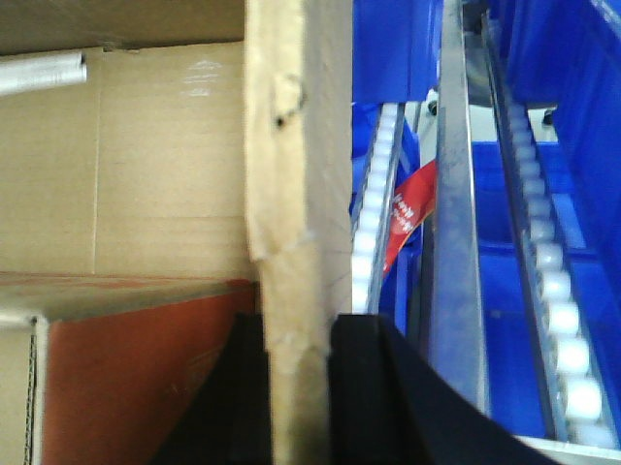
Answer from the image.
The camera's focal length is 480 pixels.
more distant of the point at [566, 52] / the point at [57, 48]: the point at [566, 52]
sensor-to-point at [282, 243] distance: 8 centimetres
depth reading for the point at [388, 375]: 9 centimetres
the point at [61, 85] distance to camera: 31 centimetres
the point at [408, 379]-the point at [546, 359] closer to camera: the point at [408, 379]
